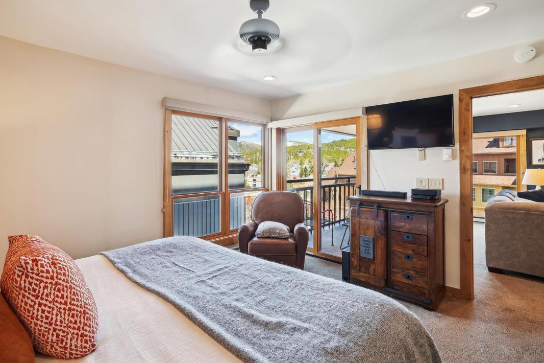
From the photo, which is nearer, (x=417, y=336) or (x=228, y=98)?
(x=417, y=336)

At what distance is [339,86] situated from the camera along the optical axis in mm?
3584

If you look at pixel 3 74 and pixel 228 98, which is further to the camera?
pixel 228 98

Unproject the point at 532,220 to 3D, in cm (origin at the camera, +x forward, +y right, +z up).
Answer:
(303, 305, -45)

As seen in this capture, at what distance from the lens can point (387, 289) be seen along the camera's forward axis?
8.91ft

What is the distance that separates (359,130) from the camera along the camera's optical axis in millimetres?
3424

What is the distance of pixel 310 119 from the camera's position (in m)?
3.81

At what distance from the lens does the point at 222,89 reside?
3.76m

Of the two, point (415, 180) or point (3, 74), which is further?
point (415, 180)

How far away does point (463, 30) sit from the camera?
2.12m

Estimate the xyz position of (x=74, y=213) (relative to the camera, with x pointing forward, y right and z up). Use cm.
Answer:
(258, -198, -32)

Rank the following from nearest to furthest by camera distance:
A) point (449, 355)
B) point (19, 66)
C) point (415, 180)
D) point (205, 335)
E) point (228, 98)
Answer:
1. point (205, 335)
2. point (449, 355)
3. point (19, 66)
4. point (415, 180)
5. point (228, 98)

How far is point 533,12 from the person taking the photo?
1.88 meters

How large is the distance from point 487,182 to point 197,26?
25.8 feet

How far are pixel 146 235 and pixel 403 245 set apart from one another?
9.40ft

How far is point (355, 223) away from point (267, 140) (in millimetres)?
2240

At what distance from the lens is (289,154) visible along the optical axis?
435 cm

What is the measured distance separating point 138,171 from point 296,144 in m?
2.39

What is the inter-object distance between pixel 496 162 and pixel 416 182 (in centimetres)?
554

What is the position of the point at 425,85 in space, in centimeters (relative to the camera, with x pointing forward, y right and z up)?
(287, 174, 109)

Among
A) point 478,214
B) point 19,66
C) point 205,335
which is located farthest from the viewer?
point 478,214

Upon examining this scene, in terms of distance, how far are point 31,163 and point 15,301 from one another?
2.06 metres

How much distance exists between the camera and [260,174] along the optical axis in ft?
14.7
